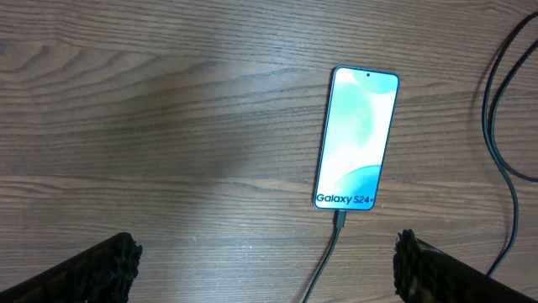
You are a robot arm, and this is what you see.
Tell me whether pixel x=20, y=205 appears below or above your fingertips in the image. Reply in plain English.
Pixel x=20, y=205 appears above the fingertips in the image.

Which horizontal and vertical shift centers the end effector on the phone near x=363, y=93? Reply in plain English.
Before approaching the phone, the arm must first move 4 inches right and 0 inches up.

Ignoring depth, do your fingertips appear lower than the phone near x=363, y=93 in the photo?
Yes.

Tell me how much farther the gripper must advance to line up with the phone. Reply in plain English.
Counting only the direction the gripper points, the phone is ahead of the jaw tips by 9 inches.

